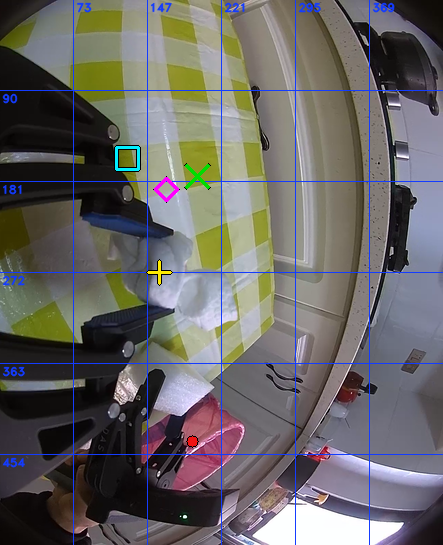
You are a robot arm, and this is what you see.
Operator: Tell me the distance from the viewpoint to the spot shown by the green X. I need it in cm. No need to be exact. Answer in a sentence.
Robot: The spot shown by the green X appears at a camera distance of 23 centimeters.
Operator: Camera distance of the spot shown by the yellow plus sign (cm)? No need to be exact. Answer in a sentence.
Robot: From the lens, the spot shown by the yellow plus sign is about 10 centimeters away.
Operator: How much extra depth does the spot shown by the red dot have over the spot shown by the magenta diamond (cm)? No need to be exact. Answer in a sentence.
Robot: In this image, the spot shown by the red dot is behind the spot shown by the magenta diamond by roughly 4 centimeters.
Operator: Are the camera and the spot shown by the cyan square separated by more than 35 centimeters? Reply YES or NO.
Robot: NO
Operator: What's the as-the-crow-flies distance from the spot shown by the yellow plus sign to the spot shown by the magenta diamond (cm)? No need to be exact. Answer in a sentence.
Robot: distance from the spot shown by the yellow plus sign to the spot shown by the magenta diamond is roughly 14 centimeters
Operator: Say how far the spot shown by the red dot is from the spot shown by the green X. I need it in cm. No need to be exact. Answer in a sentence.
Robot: Measured in 3D, the distance from the spot shown by the red dot to the spot shown by the green X is 38 centimeters.
